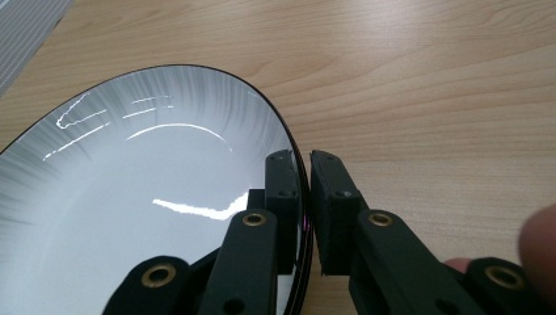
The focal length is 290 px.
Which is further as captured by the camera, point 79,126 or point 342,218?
point 79,126

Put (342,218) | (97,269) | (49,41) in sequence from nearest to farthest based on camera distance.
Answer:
(342,218), (97,269), (49,41)

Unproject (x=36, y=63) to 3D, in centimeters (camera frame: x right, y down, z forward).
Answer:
(-25.9, -10.0, 30.4)

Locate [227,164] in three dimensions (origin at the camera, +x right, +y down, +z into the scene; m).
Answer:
(-0.029, 0.004, 0.164)

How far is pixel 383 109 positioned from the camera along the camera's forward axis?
6.56 inches

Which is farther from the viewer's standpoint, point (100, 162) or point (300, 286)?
point (100, 162)

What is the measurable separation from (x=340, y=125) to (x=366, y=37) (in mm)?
77

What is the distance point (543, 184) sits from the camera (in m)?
0.127

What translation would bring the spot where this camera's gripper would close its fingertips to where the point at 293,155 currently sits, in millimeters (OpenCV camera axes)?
(-4, -7, -15)

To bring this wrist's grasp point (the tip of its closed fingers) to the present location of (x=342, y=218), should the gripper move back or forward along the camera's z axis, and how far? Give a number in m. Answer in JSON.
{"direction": "back", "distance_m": 0.038}

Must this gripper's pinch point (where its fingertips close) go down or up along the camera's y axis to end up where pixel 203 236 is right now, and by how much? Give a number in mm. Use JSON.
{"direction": "down", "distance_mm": 33}

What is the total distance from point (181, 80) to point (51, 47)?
25.9 centimetres

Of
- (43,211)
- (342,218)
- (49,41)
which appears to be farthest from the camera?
(49,41)

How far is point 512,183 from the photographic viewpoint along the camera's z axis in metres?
0.130

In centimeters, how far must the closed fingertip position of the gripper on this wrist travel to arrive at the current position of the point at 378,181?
5.5

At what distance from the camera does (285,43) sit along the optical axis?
8.57 inches

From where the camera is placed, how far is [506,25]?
0.175m

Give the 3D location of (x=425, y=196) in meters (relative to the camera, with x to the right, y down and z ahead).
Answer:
(0.071, 0.019, 0.137)

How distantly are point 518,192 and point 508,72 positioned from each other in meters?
0.073

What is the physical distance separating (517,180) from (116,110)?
21.7 cm

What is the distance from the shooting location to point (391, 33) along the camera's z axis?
0.196 m

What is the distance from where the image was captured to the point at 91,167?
17.9cm

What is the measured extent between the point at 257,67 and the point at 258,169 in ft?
0.310

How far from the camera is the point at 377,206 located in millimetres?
140

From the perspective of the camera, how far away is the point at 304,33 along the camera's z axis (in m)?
0.218

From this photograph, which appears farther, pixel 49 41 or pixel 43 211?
pixel 49 41

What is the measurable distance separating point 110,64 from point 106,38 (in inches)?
1.93
